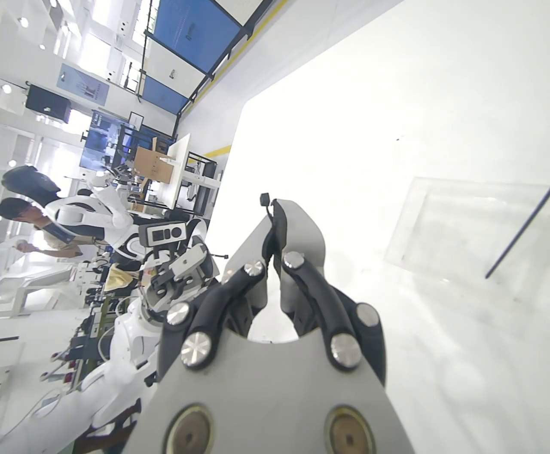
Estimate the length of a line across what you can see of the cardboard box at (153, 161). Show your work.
Actual span: about 21.3 cm
Opposite edges: (149, 178), (157, 152)
Apparent span = sqrt((157 - 149)^2 + (178 - 152)^2) = 27 px
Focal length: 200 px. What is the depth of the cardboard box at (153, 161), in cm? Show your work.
Distance = focal length * actual span / apparent span = 200 * 21.3 / 27 = 157.8 cm
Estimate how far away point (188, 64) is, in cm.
320.3
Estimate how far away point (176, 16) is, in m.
2.465
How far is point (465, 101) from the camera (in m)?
0.212
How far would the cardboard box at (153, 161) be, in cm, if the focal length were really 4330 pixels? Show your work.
Distance = focal length * actual span / apparent span = 4330 * 21.3 / 27 = 3415.9 cm
